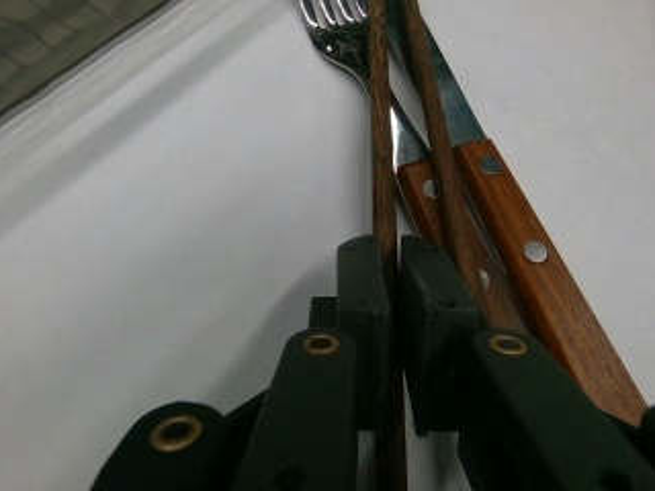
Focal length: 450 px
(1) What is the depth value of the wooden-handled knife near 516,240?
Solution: Somewhere near 11.1 cm.
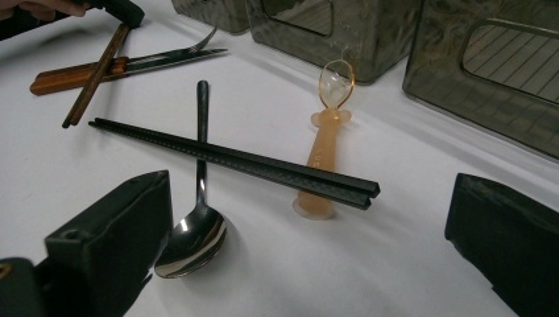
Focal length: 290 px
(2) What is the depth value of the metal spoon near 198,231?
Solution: Somewhere near 14.2 cm.
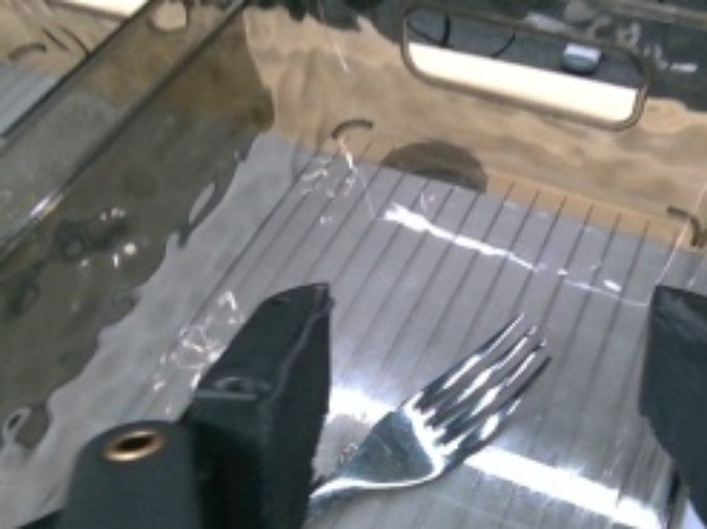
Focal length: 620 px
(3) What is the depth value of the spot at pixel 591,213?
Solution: Somewhere near 21.8 cm.
